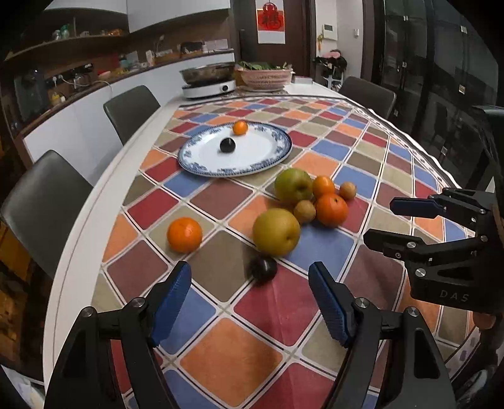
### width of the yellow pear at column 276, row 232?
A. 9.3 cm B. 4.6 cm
B

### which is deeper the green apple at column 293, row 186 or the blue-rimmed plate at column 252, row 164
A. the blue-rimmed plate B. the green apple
A

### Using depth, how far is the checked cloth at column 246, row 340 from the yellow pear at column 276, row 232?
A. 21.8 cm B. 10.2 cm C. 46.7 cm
B

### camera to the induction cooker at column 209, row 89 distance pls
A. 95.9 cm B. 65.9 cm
B

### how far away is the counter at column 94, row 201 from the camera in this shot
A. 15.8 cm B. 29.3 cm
B

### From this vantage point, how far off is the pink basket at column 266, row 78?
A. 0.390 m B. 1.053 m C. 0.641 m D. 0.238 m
C

